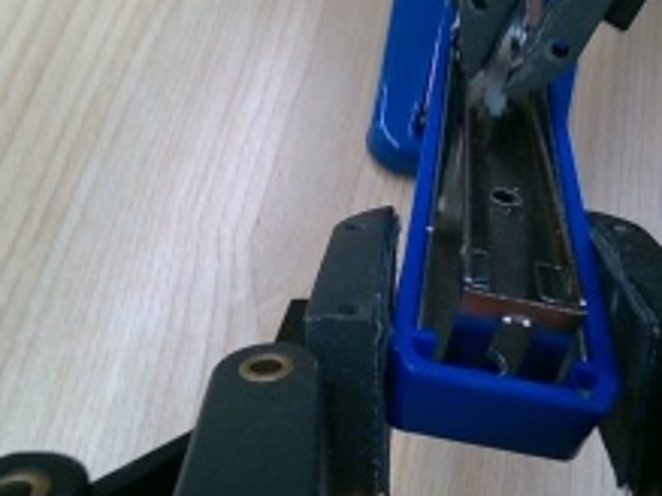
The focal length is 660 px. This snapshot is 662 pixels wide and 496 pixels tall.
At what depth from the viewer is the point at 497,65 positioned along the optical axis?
0.102 m

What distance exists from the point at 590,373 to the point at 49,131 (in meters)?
0.151

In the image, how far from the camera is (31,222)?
0.168 m

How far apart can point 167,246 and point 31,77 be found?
0.202 feet

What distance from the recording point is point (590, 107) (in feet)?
0.576

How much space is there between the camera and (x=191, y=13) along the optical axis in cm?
18.9

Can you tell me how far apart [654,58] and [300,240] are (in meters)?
0.116

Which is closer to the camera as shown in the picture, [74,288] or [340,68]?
[74,288]

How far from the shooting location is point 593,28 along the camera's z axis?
9.4 centimetres

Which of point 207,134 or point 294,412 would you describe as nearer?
point 294,412

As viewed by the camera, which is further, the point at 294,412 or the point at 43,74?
the point at 43,74

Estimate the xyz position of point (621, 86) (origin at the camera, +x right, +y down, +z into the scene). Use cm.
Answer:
(8.2, -4.6, 17.8)

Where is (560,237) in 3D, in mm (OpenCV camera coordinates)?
(30, -1, 83)

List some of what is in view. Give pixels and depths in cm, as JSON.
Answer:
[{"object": "metal staple channel", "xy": [509, 213], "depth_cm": 8.7}]

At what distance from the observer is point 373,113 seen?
6.61 inches

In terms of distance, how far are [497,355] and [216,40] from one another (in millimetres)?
139

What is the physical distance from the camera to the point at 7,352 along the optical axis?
0.512ft

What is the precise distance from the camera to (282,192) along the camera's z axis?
16.8 centimetres
